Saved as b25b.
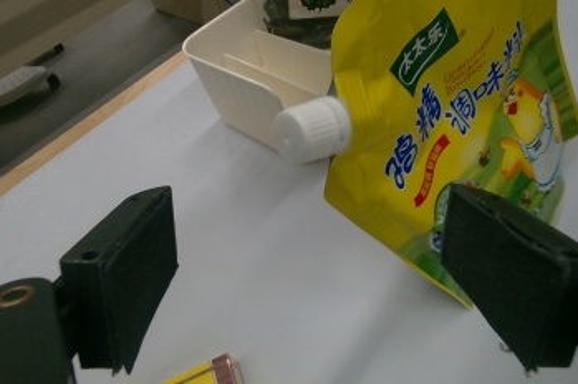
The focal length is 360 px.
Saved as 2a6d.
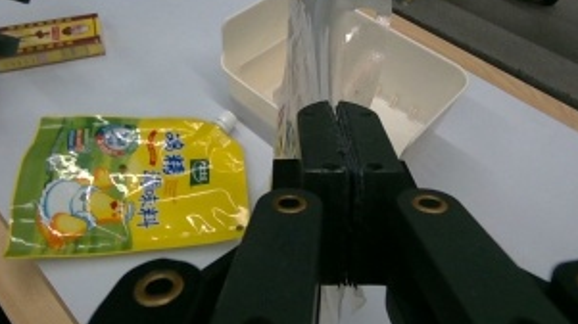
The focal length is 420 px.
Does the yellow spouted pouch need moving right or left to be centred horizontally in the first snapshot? left
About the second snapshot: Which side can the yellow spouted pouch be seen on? left
